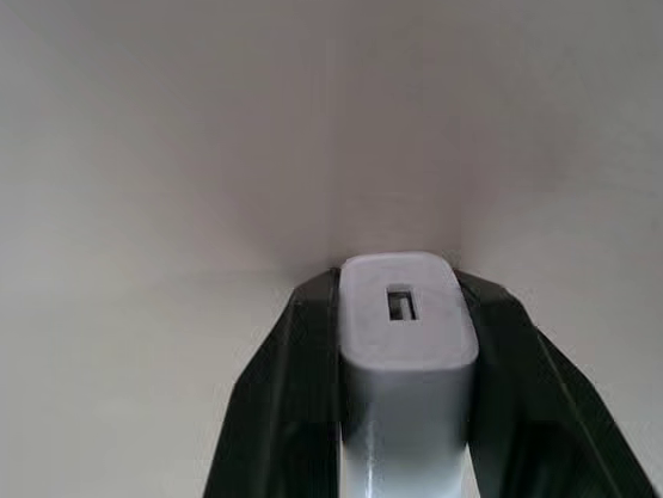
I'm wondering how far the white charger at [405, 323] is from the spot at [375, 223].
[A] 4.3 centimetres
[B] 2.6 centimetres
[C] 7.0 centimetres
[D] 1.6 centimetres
[B]

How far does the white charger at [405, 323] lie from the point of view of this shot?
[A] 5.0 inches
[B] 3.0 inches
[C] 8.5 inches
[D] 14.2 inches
[B]

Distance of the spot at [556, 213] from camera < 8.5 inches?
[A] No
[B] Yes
[B]

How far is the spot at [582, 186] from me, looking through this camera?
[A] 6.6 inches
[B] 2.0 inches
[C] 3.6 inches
[C]

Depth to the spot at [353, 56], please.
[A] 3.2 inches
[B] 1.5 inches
[A]

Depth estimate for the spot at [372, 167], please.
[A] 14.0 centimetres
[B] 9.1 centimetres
[B]

